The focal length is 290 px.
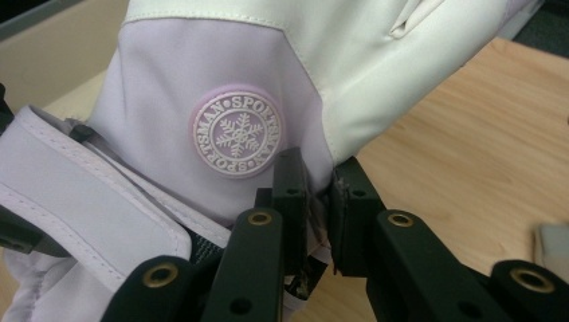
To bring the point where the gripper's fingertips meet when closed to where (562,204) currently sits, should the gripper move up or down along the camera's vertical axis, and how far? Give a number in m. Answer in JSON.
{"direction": "down", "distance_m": 0.026}

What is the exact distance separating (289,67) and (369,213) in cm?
4.8

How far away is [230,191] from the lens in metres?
0.098

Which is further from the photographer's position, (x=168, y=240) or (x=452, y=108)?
(x=452, y=108)

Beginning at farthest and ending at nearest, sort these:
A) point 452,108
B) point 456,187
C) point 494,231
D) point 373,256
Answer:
point 452,108, point 456,187, point 494,231, point 373,256

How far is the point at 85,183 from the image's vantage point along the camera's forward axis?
89 millimetres

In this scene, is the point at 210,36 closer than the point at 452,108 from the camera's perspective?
Yes

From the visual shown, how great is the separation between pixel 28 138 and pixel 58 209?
0.123 feet

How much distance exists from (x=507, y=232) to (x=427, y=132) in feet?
0.350

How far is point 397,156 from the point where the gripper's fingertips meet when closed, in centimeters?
18.4

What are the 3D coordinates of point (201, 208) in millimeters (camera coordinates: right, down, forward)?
(-27, 16, 98)

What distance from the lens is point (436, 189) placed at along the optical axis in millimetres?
247

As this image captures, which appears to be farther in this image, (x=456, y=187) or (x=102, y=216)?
(x=456, y=187)

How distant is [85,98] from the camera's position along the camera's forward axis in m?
0.339

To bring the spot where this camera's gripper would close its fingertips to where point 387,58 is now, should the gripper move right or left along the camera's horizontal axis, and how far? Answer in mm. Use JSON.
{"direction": "right", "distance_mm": 20}

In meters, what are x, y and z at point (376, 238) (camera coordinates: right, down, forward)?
(0.023, 0.019, 0.071)

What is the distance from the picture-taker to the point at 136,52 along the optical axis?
8.2 cm

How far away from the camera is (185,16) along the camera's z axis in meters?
0.078

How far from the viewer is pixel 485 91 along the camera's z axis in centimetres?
30.1

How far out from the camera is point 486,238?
0.730ft

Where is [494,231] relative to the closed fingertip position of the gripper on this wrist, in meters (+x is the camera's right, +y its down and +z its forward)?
(0.156, 0.046, 0.113)

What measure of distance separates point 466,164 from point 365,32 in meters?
0.228

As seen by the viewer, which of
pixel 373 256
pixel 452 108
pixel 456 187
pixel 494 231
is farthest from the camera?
pixel 452 108

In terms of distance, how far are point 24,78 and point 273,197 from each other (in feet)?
1.204

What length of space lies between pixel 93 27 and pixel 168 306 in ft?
1.260

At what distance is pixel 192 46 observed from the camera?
0.080 m

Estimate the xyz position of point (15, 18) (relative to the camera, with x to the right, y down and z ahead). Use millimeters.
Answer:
(-263, -141, 286)
